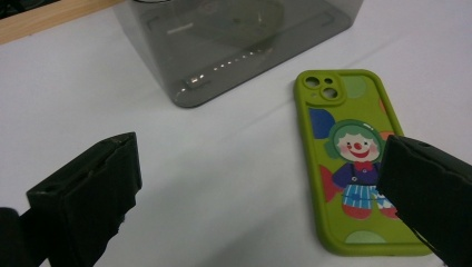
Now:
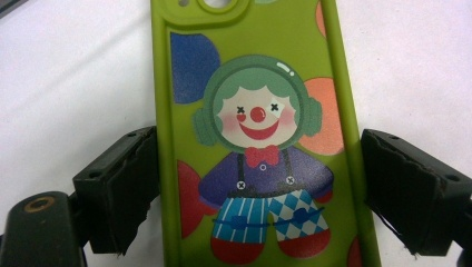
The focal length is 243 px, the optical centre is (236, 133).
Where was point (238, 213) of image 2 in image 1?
[355, 192]
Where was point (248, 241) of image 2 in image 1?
[362, 207]
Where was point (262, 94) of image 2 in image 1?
[358, 137]
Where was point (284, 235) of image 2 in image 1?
[382, 205]
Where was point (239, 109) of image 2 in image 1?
[348, 143]
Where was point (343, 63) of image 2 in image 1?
[398, 126]
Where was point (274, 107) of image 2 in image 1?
[365, 143]
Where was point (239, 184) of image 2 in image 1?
[353, 178]
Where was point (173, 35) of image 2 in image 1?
[310, 108]
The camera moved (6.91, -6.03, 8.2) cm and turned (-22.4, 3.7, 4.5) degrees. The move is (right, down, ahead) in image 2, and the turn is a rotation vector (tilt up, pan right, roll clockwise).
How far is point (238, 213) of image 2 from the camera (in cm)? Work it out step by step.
Same point in image 1: (355, 192)
Lens distortion: small
Without the rotation = (355, 192) rotated by (22.4, -3.7, -4.5) degrees = (335, 87)
Shift in y = 87 − 213 = -126 px
Pixels from centre = 87 − 133 = -46 px
Depth = (focal length × move down − pixels from centre × move ahead) ÷ shift = (243 × (-6.03) − (-46) × 8.2) ÷ (-126) = (-1465.29 − (-377.2)) ÷ (-126) = -1088.09 ÷ (-126) = 8.6 cm
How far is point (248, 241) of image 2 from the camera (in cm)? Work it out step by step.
Same point in image 1: (362, 207)
Lens distortion: small
Without the rotation = (362, 207) rotated by (22.4, -3.7, -4.5) degrees = (340, 100)
Shift in y = 100 − 241 = -141 px
Pixels from centre = 100 − 133 = -33 px
Depth = (focal length × move down − pixels from centre × move ahead) ÷ shift = (243 × (-6.03) − (-33) × 8.2) ÷ (-141) = (-1465.29 − (-270.6)) ÷ (-141) = -1194.69 ÷ (-141) = 8.5 cm
